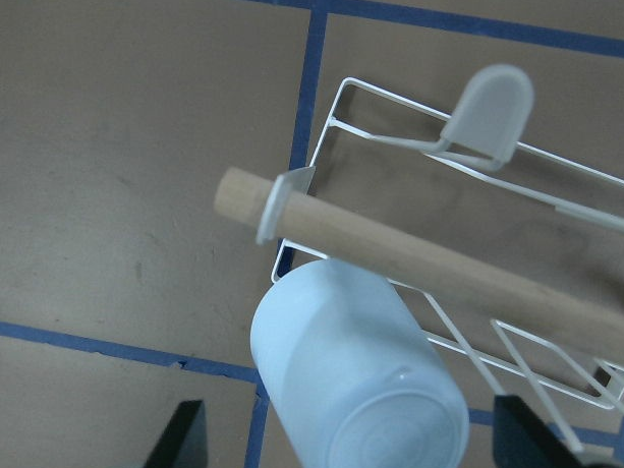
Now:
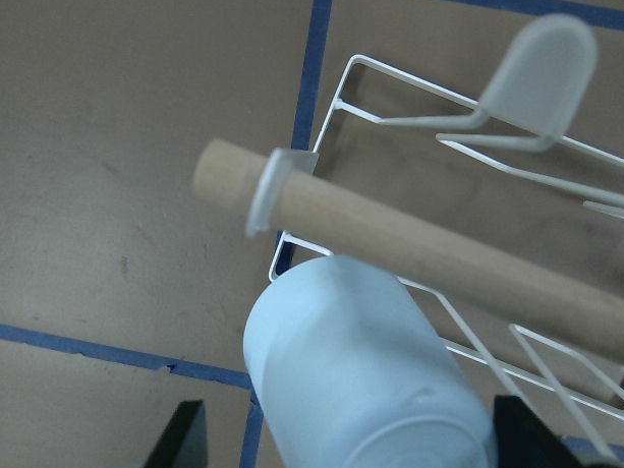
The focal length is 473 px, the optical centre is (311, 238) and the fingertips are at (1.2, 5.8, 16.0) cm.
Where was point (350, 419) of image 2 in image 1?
[341, 394]
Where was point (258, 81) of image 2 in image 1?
[259, 101]
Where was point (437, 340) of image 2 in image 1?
[415, 329]
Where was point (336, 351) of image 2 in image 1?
[330, 340]
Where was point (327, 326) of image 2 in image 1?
[322, 319]
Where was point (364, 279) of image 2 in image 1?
[356, 279]
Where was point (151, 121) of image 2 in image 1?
[162, 138]
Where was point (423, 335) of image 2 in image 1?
[404, 324]
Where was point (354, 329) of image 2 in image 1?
[346, 321]
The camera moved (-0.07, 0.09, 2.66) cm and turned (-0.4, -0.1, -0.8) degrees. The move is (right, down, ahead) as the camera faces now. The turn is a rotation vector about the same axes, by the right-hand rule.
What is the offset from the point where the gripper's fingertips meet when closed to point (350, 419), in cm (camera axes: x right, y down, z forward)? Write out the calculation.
In image 1: (341, 394)
Lens distortion: small
With the camera's turn undone = (341, 394) rotated by (0.4, 0.1, 0.8) degrees = (340, 391)
Parallax in y = 391 - 419 = -28 px
Pixels from centre = 391 - 238 = 153 px
Depth = (focal length * move down - pixels from centre * move ahead) / parallax = (473 * 0.09 - 153 * 2.66) / (-28) = (42.57 - 406.98) / (-28) = -364.41 / (-28) = 13.0 cm
Right of the camera = (x - centre x) * depth / focal length = (350 - 311) * 13.0 / 473 = 1.1 cm
Down from the camera = (y - centre y) * depth / focal length = (419 - 238) * 13.0 / 473 = 5.0 cm
From the fingertips = (right, down, depth) - fingertips = (1.1, 5.0, 13.0) - (1.2, 5.8, 16.0) = (-0.1, -0.8, -3.0) cm
Between the fingers? maybe
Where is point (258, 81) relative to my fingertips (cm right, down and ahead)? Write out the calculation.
In image 1: (259, 101)
Lens distortion: small
With the camera's turn undone = (259, 101) rotated by (0.4, 0.1, 0.8) degrees = (262, 97)
Parallax in y = 97 - 81 = 16 px
Pixels from centre = 97 - 238 = -141 px
Depth = (focal length * move down - pixels from centre * move ahead) / parallax = (473 * 0.09 - (-141) * 2.66) / 16 = (42.57 - (-375.06)) / 16 = 417.63 / 16 = 26.1 cm
Right of the camera = (x - centre x) * depth / focal length = (258 - 311) * 26.1 / 473 = -2.9 cm
Down from the camera = (y - centre y) * depth / focal length = (81 - 238) * 26.1 / 473 = -8.7 cm
From the fingertips = (right, down, depth) - fingertips = (-2.9, -8.7, 26.1) - (1.2, 5.8, 16.0) = (-4.1, -14.5, 10.1) cm
Between the fingers? no
